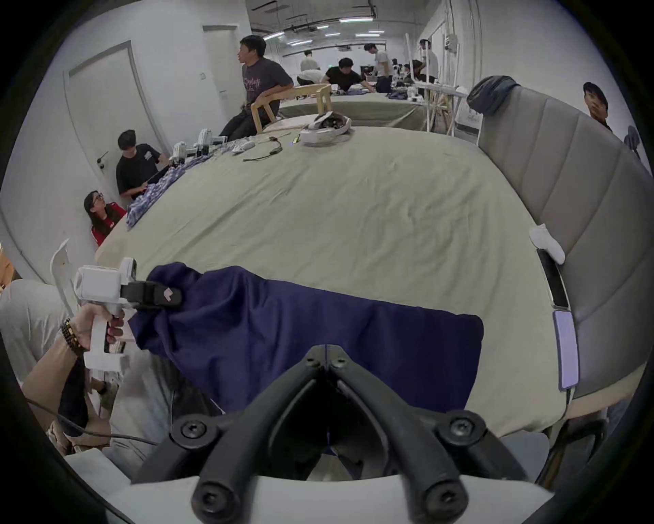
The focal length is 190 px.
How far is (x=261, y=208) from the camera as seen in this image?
46.0 centimetres

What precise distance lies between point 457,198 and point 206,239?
642mm

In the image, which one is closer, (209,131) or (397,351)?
(397,351)

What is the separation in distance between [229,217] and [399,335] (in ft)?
1.552

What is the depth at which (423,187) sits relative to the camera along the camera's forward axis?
44.3 cm

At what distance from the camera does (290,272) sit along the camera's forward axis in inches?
12.98

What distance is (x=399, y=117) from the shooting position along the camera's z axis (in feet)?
4.869

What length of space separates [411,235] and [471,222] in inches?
6.55

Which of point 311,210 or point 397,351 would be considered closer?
point 397,351

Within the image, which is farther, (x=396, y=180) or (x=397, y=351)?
(x=396, y=180)

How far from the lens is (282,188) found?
0.508m

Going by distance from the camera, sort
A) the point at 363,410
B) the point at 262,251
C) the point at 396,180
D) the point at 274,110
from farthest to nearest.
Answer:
1. the point at 274,110
2. the point at 396,180
3. the point at 262,251
4. the point at 363,410

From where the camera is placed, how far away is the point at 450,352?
0.619ft

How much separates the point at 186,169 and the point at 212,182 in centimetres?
52.3

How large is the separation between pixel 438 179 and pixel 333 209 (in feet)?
1.082

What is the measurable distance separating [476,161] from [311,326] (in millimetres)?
836

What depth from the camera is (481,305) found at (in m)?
0.244

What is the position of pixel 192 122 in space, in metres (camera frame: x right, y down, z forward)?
(-1.751, -1.822, 1.669)

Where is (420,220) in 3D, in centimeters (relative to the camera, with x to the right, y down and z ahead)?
(19.4, -8.8, 36.8)

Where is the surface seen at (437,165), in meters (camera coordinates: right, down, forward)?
(0.361, -0.316, 0.517)

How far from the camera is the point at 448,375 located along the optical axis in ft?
0.572

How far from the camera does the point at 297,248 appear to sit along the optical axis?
36.0 cm

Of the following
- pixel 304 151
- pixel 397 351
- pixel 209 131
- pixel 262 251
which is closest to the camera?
pixel 397 351
